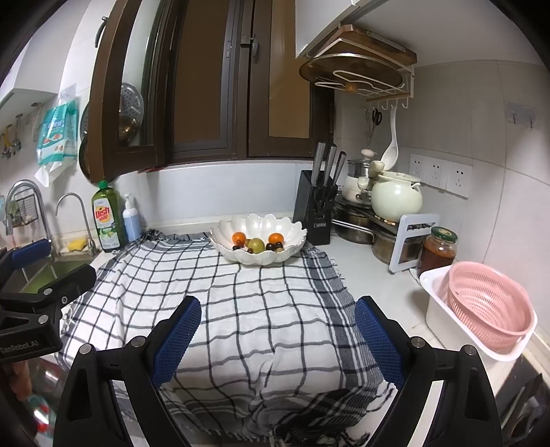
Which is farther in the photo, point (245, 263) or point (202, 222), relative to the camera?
point (202, 222)

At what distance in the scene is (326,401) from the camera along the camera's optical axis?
21.7cm

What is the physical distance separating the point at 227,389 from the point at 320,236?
52.6cm

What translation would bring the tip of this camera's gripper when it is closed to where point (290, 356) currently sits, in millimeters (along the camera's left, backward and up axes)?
(-19, -173, -157)

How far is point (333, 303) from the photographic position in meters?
0.426

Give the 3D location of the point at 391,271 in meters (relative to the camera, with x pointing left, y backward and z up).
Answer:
(-0.308, -0.514, -0.094)

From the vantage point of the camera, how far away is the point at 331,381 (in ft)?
0.821

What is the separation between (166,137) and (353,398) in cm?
98.0

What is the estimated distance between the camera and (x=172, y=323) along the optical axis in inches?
3.29

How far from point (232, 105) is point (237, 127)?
12.0 cm

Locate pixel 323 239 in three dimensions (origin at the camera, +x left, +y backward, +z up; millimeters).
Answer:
(-148, -684, -10)

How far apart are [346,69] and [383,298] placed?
1.931 feet

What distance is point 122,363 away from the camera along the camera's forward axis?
0.176 ft

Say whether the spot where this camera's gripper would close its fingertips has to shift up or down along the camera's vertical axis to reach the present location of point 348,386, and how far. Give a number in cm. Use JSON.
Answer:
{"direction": "down", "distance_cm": 18.4}

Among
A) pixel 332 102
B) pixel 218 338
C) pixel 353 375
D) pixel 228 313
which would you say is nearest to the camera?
pixel 353 375

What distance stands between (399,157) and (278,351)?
730 millimetres

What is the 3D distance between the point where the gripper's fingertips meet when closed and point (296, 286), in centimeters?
36.2

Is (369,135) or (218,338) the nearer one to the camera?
(218,338)

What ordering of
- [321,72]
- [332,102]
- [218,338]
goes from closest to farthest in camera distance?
[218,338] → [321,72] → [332,102]

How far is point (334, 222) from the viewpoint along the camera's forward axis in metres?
0.682

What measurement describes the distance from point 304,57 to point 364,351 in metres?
0.866

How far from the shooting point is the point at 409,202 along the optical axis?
1.552 ft

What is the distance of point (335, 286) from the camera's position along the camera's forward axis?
18.76 inches

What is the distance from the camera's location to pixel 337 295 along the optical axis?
447 millimetres

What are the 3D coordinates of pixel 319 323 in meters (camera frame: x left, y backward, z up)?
(-0.078, -0.369, -0.163)

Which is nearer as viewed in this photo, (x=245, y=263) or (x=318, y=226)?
(x=245, y=263)

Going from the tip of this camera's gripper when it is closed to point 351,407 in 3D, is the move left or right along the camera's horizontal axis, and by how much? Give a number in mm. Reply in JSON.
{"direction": "right", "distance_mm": 101}
